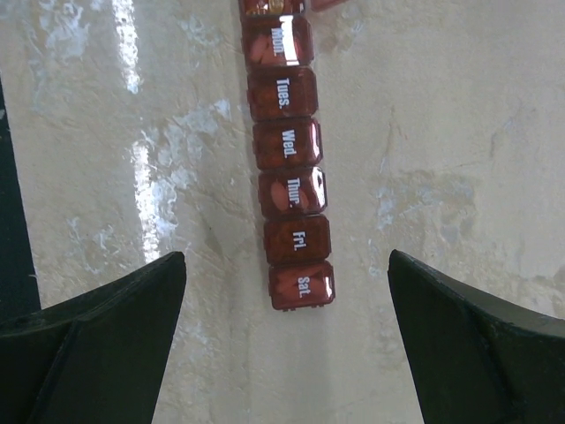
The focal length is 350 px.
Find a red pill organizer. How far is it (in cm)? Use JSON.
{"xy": [277, 43], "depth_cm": 19.5}
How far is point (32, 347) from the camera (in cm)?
5.9
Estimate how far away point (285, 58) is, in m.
0.197
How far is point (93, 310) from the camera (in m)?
0.082
